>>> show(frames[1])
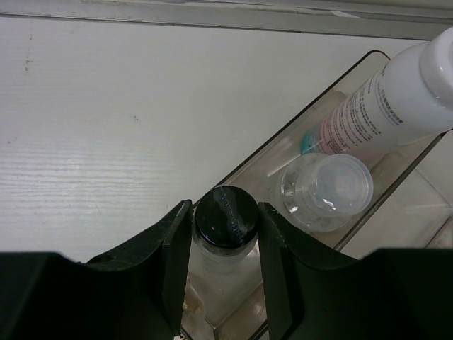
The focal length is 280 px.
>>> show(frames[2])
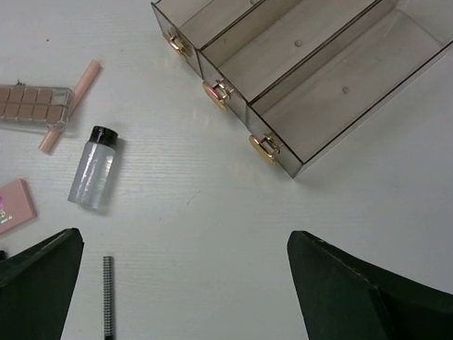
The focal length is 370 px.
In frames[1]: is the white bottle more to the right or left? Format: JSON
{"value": "right"}
